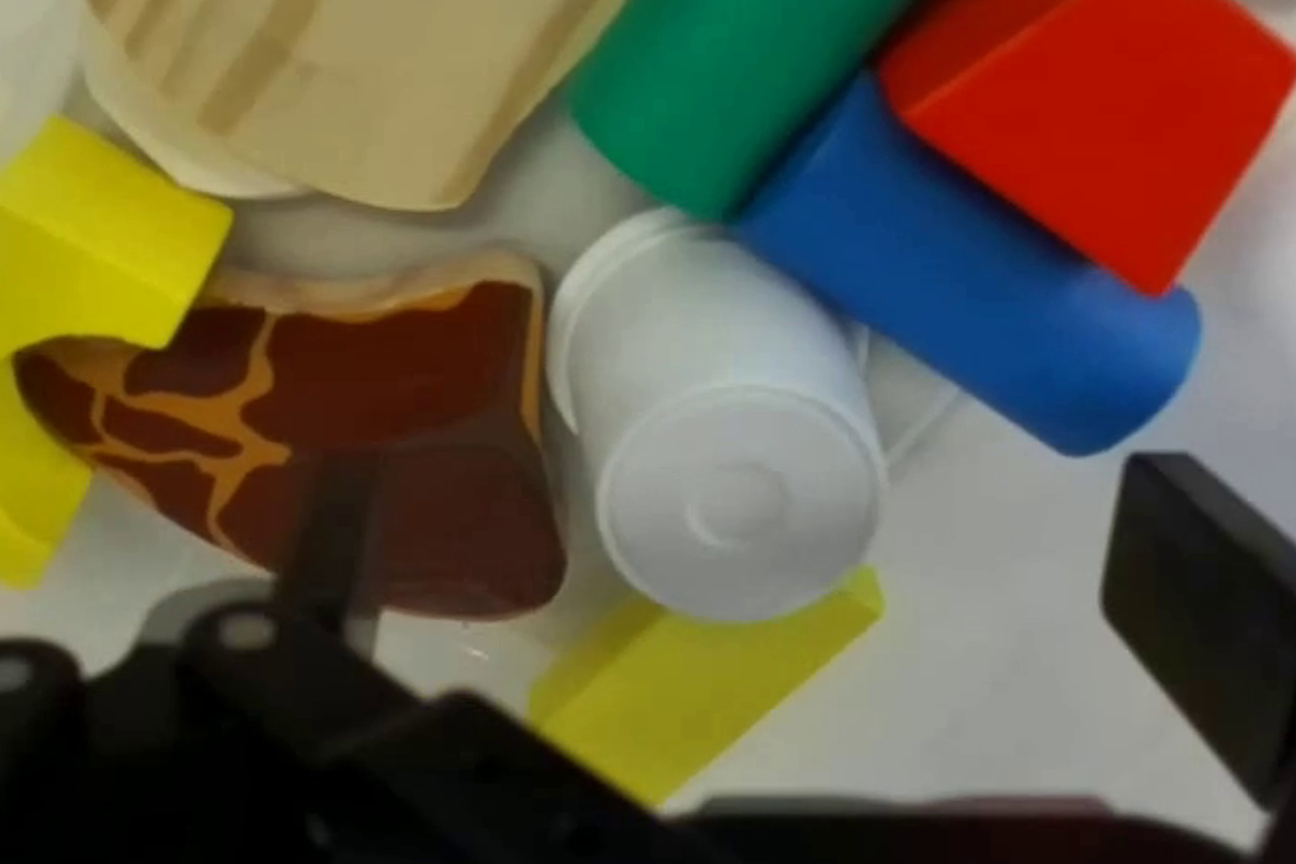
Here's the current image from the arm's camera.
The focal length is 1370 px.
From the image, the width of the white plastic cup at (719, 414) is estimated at 4 centimetres.
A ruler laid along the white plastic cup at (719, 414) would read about 6 centimetres.
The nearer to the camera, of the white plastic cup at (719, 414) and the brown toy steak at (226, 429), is the white plastic cup.
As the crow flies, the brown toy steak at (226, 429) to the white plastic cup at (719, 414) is 7 centimetres.
